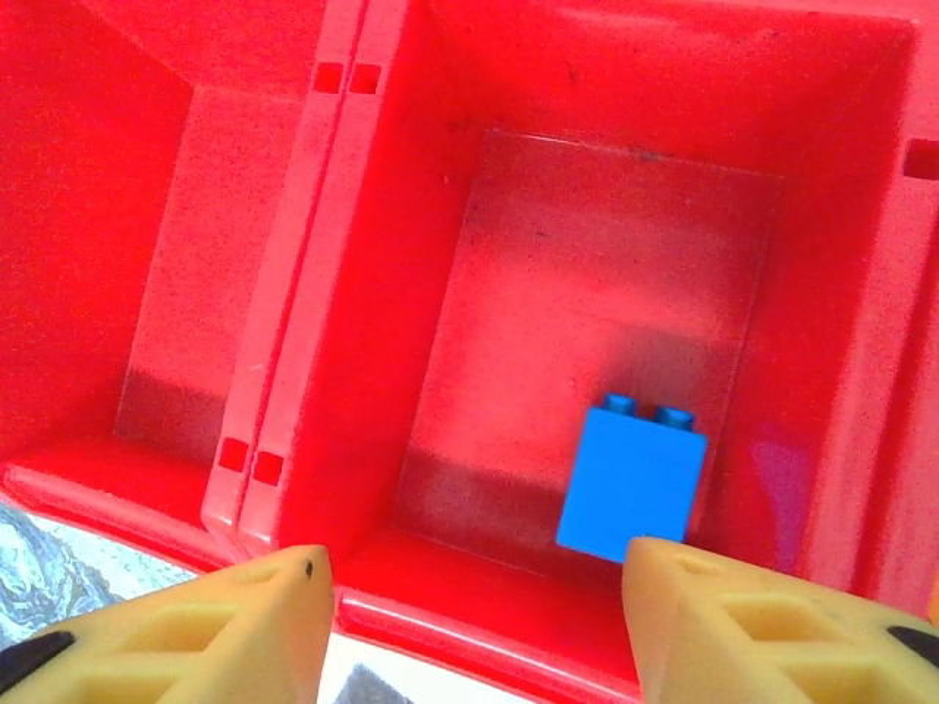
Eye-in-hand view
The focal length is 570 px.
Not the length, the width: how wide is the blue brick? Use a full sentence.
Answer:
Width-wise, the blue brick comes in at 32 mm.
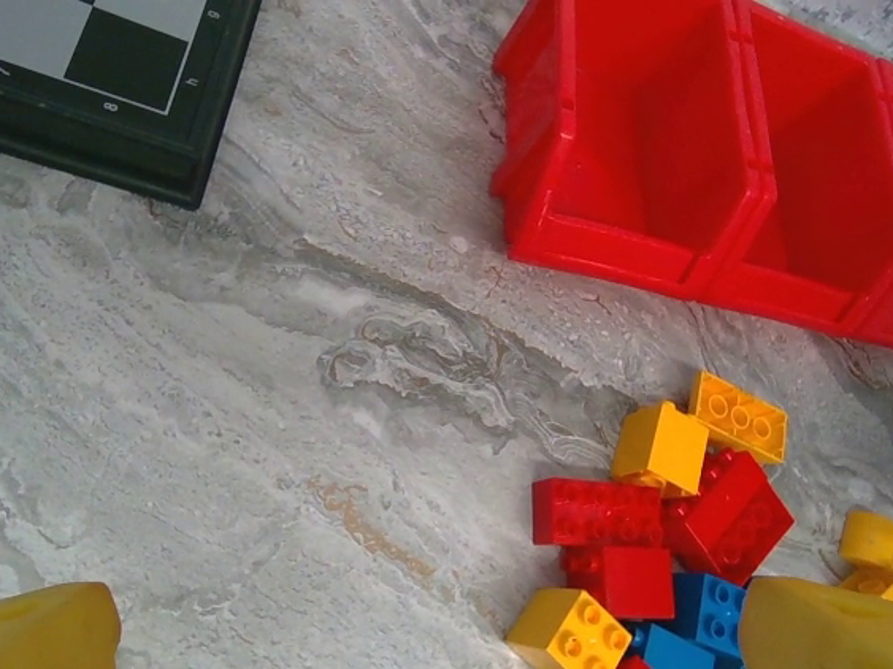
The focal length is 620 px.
Not the length, the width: how wide is one of the legos? Use a full sentence.
Answer:
Width-wise, one of the legos comes in at 32 mm.
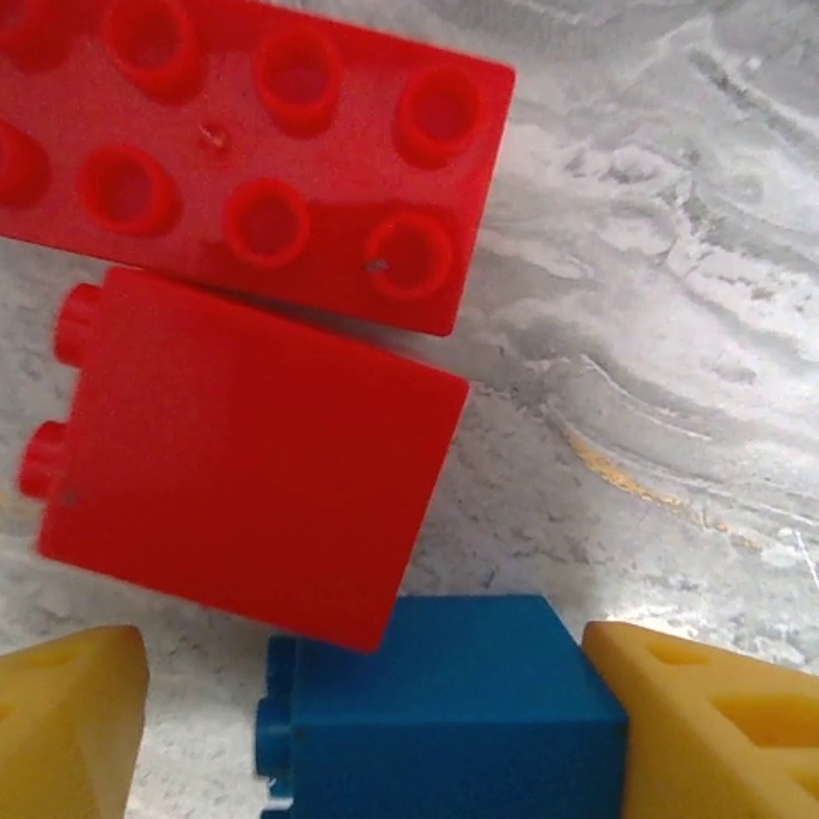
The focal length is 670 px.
Not the length, the width: how wide is the tipped red lego at (241, 451)? Use a full sentence.
Answer:
Width-wise, the tipped red lego at (241, 451) comes in at 38 mm.
